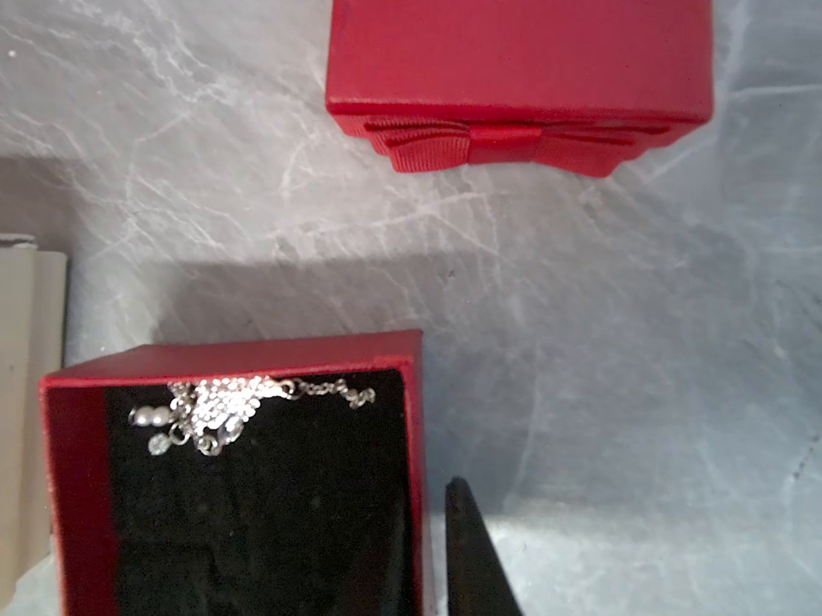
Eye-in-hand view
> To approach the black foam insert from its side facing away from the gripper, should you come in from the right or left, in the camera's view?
left
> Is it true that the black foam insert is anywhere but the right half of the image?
yes
